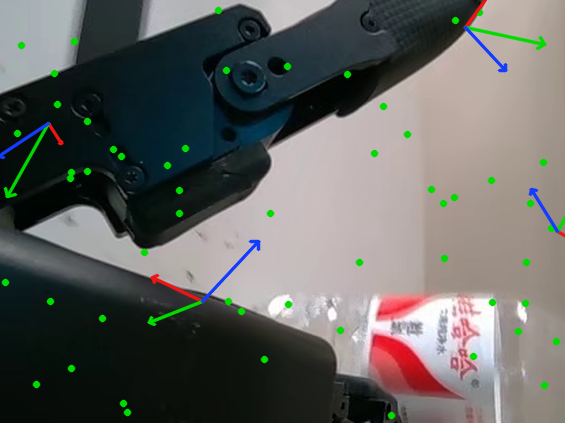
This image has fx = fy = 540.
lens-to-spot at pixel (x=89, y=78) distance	7.5 cm
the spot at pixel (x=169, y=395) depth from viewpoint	6.4 cm
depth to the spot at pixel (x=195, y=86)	8.1 cm
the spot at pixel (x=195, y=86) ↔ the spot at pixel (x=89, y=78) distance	1.5 cm
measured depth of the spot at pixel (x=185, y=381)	6.6 cm
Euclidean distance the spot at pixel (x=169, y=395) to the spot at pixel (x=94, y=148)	3.4 cm
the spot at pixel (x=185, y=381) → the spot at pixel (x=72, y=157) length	3.3 cm
